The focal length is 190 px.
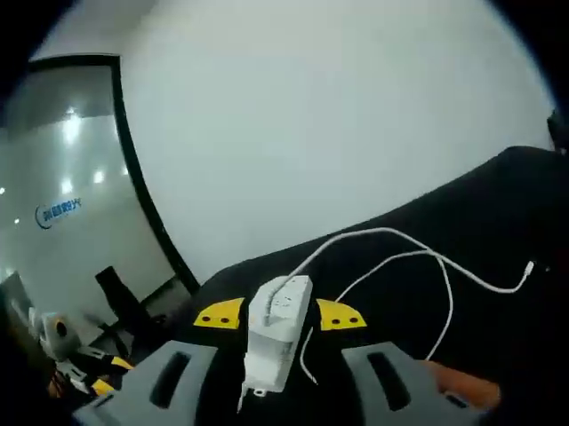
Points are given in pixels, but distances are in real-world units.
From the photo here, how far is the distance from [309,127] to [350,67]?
0.669ft

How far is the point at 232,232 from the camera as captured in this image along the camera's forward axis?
2.025ft

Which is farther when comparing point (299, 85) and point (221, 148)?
point (221, 148)

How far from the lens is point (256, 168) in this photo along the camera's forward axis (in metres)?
0.518

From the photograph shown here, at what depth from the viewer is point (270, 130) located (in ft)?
1.544

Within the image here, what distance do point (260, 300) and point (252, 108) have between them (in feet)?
1.546

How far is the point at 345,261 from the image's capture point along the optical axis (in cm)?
33.7

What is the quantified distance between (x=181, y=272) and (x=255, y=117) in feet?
2.343

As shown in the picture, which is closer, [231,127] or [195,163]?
[231,127]

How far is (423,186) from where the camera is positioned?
0.391m

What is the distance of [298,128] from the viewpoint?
0.448m

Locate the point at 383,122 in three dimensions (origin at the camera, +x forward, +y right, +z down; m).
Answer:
(0.376, 0.245, -0.223)

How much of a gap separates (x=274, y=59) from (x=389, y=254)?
0.548m

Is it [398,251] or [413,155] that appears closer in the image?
[398,251]

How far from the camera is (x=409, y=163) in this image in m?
0.389

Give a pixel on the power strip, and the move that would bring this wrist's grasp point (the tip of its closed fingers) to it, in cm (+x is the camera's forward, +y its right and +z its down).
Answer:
[277, 333], offset (6.7, -1.9, 9.2)

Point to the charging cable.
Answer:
[436,255]

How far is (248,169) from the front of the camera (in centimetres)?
52.6

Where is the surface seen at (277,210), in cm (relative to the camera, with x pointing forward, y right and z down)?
(54.2, -1.7, -0.5)
